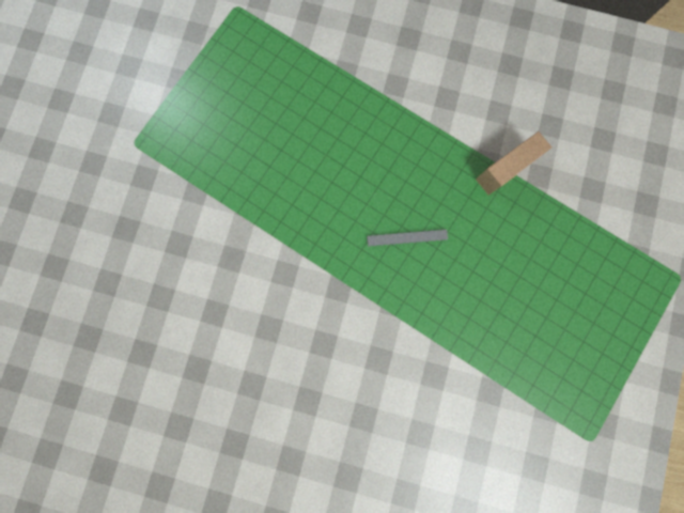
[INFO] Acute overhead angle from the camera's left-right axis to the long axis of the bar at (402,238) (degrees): 5
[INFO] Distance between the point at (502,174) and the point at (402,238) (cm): 11.8
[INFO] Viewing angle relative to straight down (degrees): 7
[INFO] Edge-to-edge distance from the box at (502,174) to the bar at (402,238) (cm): 6.2
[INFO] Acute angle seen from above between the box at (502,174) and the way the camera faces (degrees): 52
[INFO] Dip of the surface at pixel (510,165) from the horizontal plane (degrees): 0
